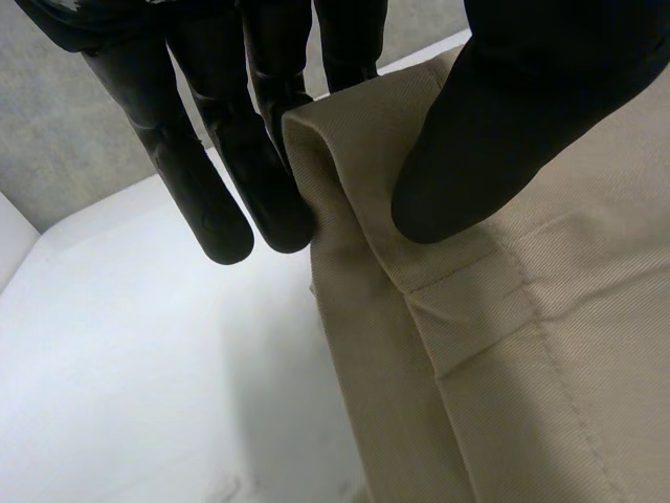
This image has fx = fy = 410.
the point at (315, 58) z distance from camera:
63.8 cm
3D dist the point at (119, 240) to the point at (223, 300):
23.6 cm
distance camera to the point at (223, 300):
28.9 cm
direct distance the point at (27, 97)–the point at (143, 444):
55.1 cm
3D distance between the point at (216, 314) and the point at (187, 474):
11.0 cm
